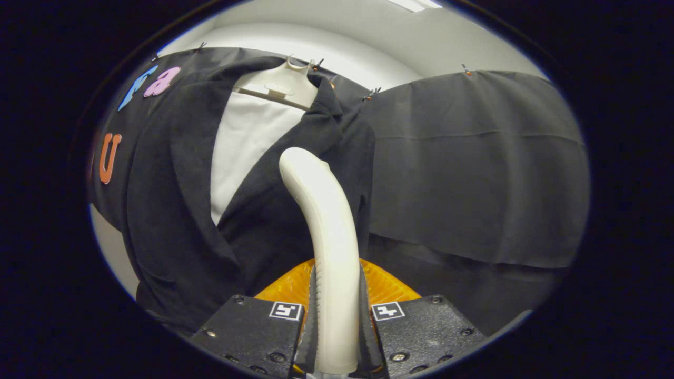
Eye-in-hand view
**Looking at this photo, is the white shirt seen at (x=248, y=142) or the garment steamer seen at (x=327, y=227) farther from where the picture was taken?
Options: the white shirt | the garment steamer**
the white shirt

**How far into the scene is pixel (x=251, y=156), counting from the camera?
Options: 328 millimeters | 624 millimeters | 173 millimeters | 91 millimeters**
173 millimeters

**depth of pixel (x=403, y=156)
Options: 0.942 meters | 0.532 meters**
0.532 meters

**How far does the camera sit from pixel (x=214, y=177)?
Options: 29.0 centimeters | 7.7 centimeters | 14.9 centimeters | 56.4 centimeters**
14.9 centimeters

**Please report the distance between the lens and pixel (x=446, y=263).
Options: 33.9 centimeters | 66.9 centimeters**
33.9 centimeters

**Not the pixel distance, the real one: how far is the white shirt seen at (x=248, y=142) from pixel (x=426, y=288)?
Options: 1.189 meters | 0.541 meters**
0.541 meters

